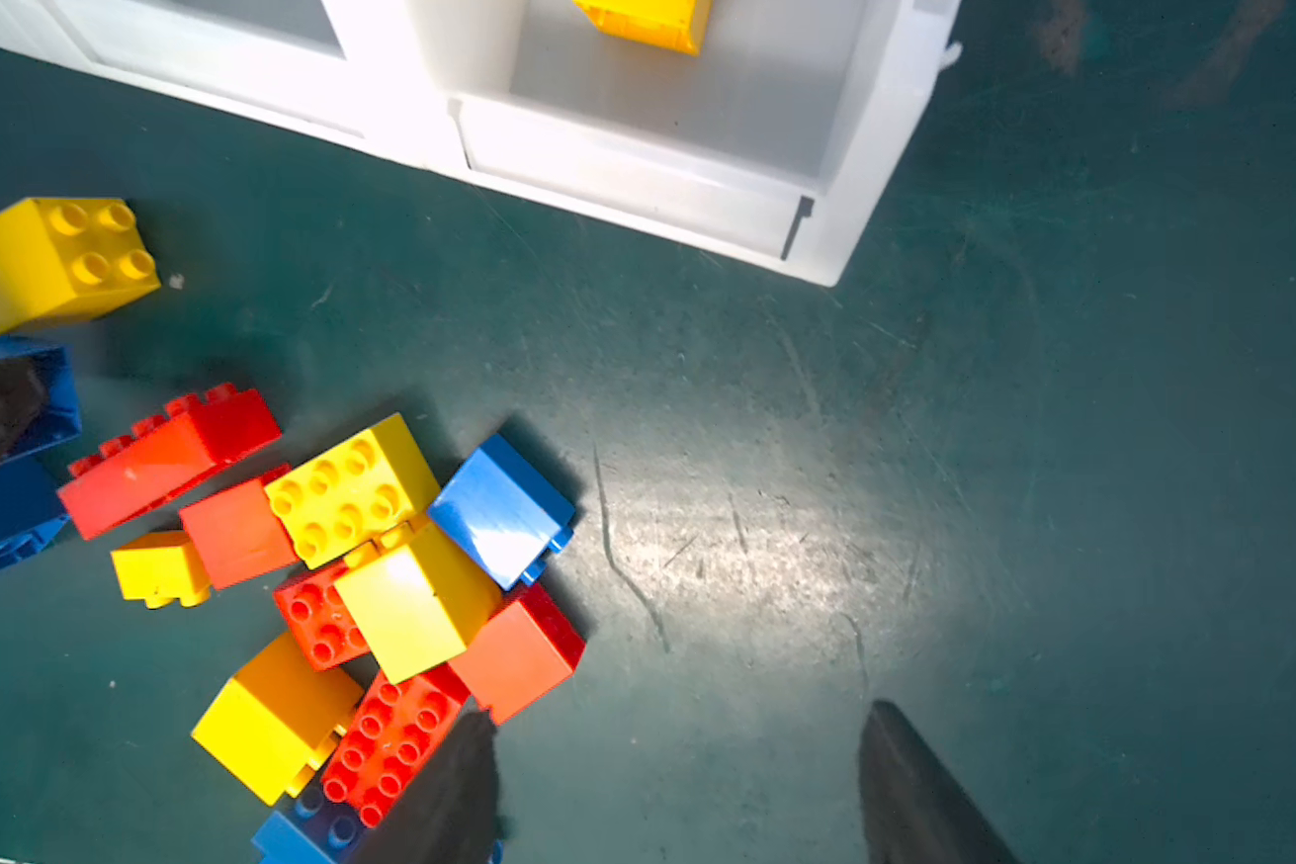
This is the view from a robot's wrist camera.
### Let's figure out how wide the blue lego located at (497, 507) is. Report lengths in m. Use a full sentence.
Width-wise, the blue lego located at (497, 507) comes in at 0.040 m.

### If you stretched a string from the yellow brick located at (56, 265) straight to the blue lego located at (497, 507), how long would it be? Report lengths in m. Use a full sentence.
Measured point to point, the yellow brick located at (56, 265) and the blue lego located at (497, 507) are 0.160 m apart.

